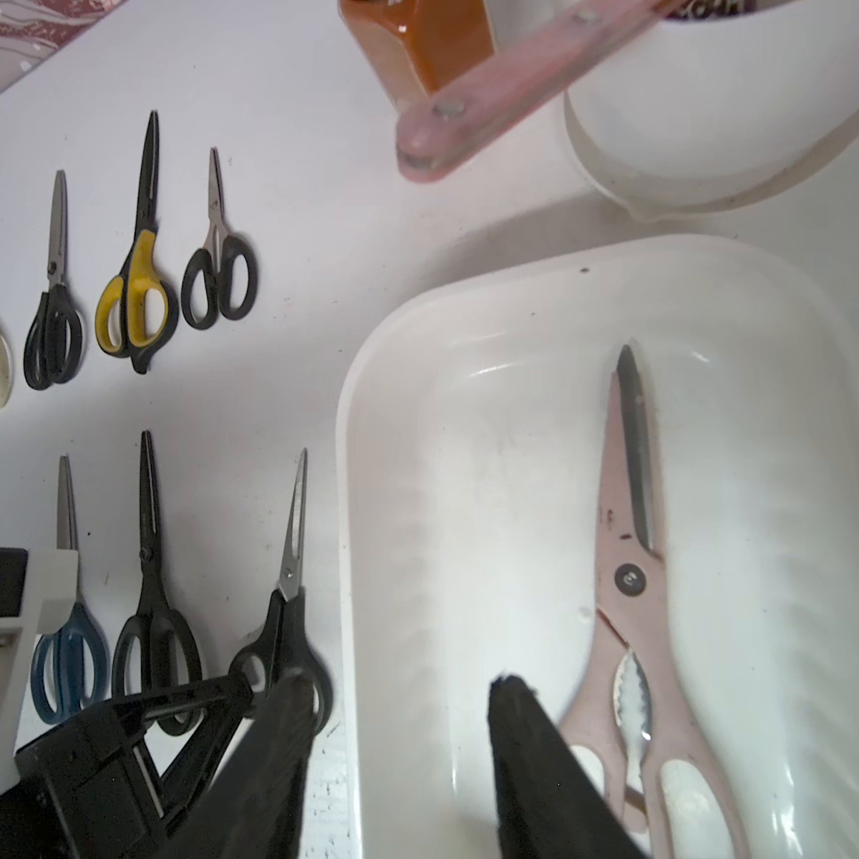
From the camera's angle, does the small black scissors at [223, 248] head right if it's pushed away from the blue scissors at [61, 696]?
Yes
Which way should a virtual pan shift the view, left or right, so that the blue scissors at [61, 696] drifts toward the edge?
Right
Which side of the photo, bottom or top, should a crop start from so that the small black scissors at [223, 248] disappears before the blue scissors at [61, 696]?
Top
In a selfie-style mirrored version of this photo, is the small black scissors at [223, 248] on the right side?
Yes
